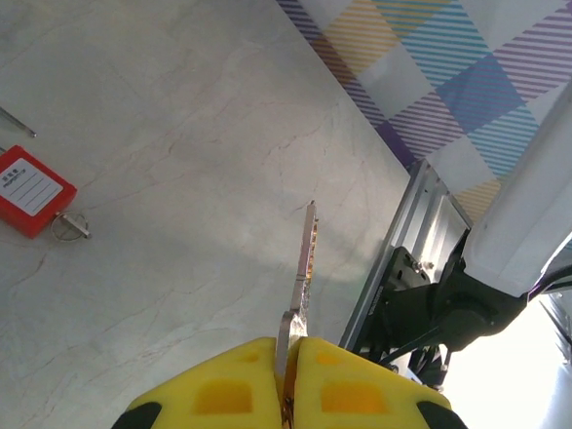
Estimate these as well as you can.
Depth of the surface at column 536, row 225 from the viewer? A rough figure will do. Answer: About 11 inches.
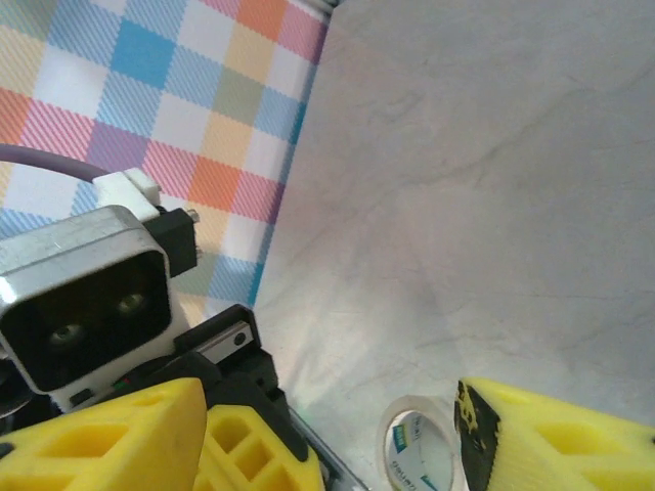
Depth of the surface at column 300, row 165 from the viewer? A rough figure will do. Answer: About 30 inches.
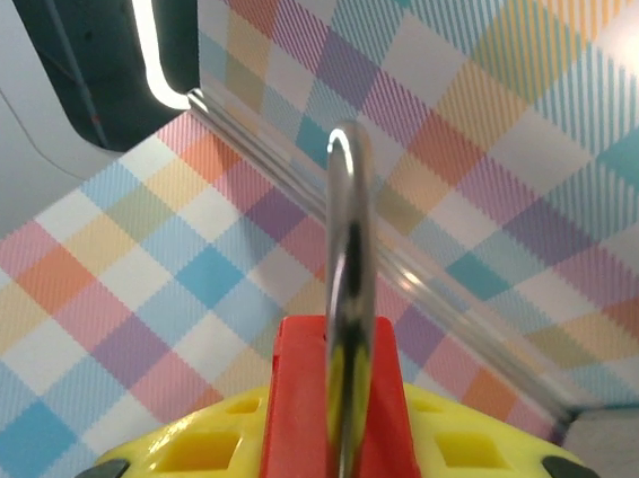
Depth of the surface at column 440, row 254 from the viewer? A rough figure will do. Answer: About 28 inches.
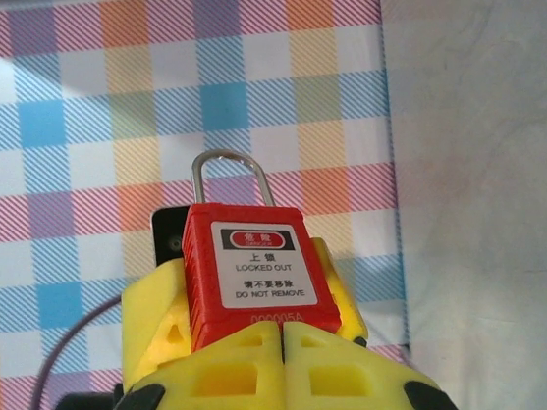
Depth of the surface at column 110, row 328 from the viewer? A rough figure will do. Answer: About 29 inches.
